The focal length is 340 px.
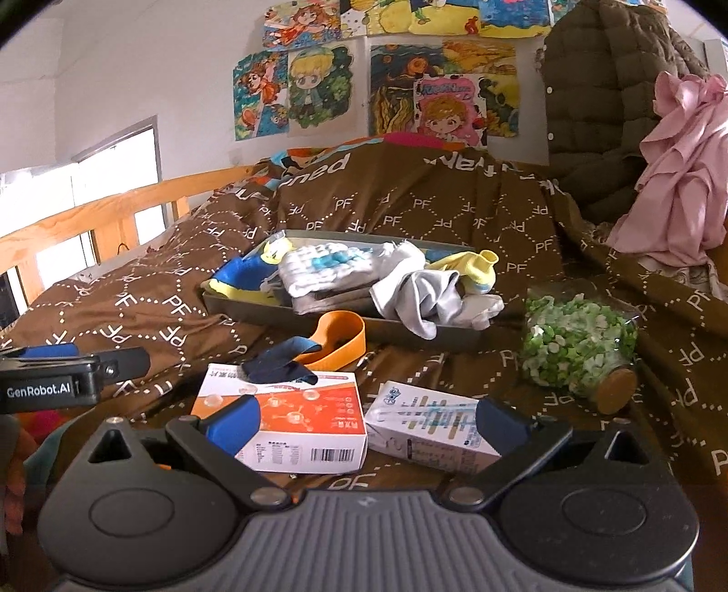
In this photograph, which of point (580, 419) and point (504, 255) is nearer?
point (580, 419)

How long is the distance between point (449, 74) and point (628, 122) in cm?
66.8

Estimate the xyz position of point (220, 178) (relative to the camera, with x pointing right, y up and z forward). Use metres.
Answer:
(-0.435, 0.405, 0.867)

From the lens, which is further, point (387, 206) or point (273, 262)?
point (387, 206)

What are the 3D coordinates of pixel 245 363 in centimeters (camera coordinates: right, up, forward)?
(-10.1, -3.9, 26.3)

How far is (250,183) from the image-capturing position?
0.881m

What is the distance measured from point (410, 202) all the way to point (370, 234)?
0.133m

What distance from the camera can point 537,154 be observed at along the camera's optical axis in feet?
3.178

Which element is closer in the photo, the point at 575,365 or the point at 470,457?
the point at 470,457

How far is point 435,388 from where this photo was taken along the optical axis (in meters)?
0.301

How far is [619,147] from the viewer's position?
51.9 centimetres

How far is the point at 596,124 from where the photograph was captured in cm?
56.9

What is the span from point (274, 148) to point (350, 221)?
0.794 metres

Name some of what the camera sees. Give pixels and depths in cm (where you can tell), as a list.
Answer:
- orange band [341,339]
- grey-white cloth [423,296]: 34.7 cm
- dark blue cloth [280,362]: 26.9 cm
- white-and-blue folded cloth [328,269]: 38.3 cm
- blue-and-yellow cloth [241,276]: 48.3 cm
- yellow sock [478,269]: 36.1 cm

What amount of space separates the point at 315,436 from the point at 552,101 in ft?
3.129

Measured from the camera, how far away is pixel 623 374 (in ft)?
0.710

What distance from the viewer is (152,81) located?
108.5 centimetres

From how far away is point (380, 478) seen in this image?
22.6 cm
